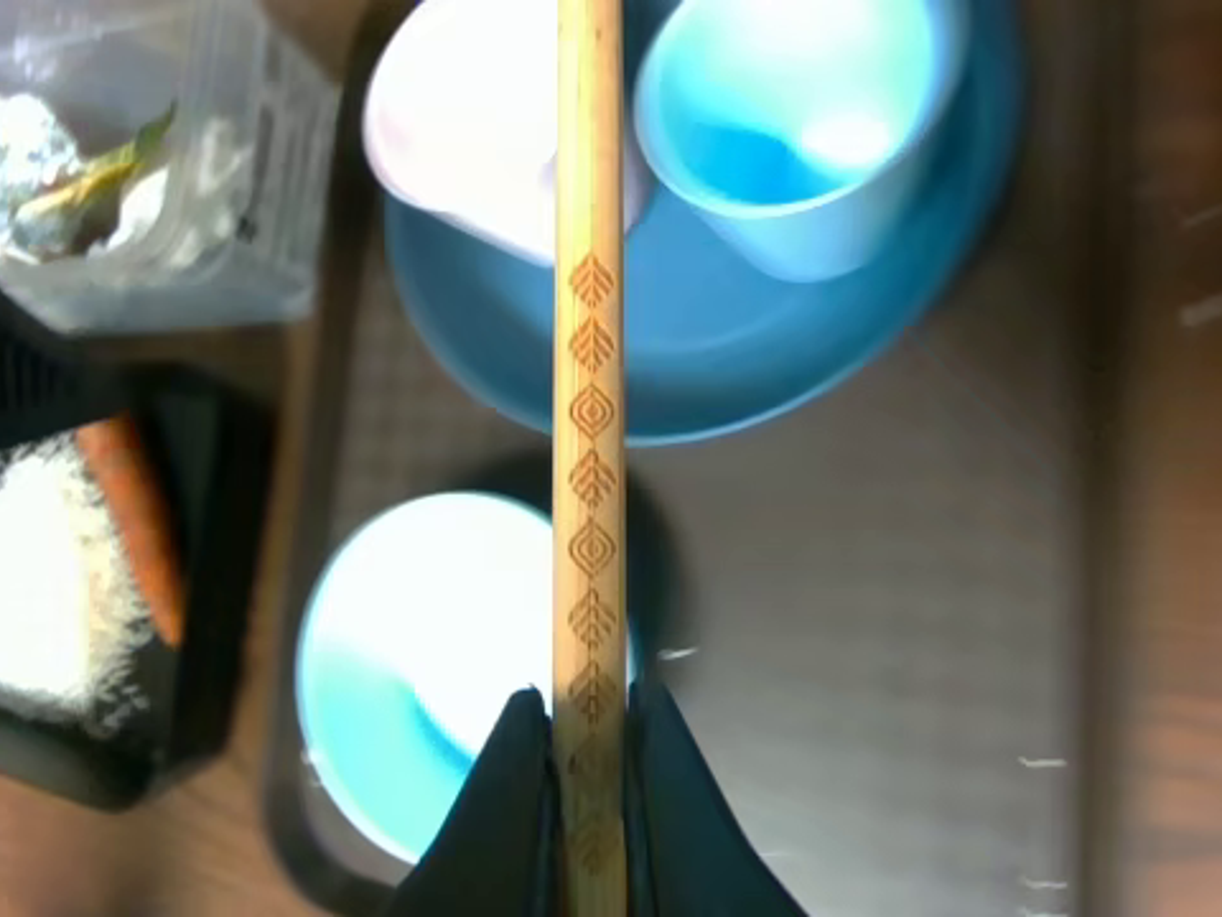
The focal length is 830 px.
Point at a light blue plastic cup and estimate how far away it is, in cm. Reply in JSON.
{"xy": [795, 87], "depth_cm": 24.9}
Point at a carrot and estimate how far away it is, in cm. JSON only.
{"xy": [110, 447], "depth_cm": 37.7}
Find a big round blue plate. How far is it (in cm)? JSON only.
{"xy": [744, 342], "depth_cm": 29.2}
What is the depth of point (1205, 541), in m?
0.236
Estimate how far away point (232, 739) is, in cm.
36.0
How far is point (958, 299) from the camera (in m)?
0.271
